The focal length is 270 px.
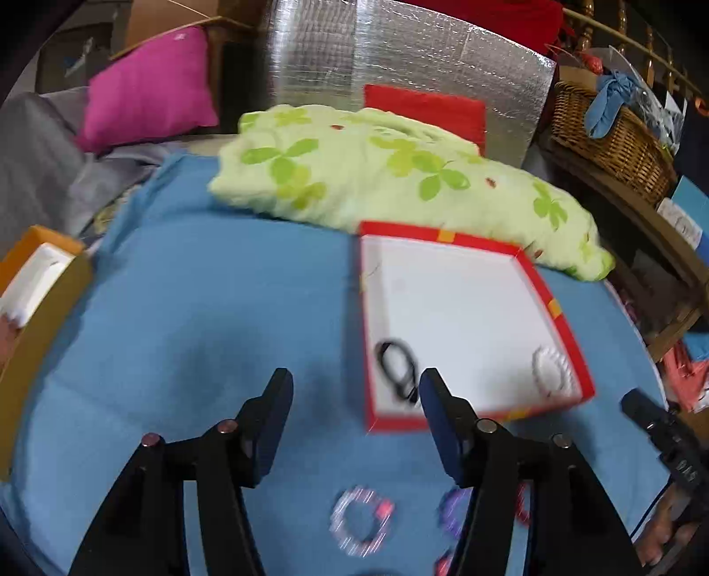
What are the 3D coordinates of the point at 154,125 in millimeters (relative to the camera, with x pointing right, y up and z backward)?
(-462, 414, -395)

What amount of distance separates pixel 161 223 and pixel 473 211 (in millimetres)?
496

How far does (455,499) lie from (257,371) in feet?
0.640

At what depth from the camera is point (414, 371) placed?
235mm

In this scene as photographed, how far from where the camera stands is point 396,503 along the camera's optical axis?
0.160 m

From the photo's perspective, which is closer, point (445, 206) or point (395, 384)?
point (395, 384)

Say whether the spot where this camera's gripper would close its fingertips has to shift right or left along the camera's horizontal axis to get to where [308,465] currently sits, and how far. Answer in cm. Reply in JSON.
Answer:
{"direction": "left", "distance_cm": 3.3}

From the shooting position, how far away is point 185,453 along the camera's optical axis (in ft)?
0.207

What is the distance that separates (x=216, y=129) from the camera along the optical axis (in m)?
0.593

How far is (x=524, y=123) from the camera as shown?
2.210 ft

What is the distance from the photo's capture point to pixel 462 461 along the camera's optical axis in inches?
2.62

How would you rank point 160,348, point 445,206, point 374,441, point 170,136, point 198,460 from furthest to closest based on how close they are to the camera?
point 170,136
point 445,206
point 160,348
point 374,441
point 198,460

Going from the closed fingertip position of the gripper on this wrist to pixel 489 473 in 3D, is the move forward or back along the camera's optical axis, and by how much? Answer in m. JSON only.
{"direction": "back", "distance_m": 0.076}

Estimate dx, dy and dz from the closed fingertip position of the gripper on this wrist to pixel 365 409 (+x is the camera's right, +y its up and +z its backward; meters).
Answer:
(0.010, -0.051, -0.081)

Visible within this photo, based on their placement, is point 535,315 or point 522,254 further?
point 522,254

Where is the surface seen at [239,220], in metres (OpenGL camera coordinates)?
(-0.177, 0.129, -0.378)

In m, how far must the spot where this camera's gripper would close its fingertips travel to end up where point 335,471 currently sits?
0.099

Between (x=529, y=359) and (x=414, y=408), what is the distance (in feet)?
0.522

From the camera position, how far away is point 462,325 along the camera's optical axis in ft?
0.926

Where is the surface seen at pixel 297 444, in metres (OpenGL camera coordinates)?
(-0.043, -0.106, -0.184)

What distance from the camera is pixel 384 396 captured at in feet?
0.710

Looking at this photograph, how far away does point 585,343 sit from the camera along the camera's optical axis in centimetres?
30.2

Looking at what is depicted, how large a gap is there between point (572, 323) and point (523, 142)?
2.596ft

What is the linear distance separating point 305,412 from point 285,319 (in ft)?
0.323

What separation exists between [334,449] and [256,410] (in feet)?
0.421

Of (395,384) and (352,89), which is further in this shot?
(352,89)

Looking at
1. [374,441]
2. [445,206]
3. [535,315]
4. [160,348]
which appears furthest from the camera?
[445,206]
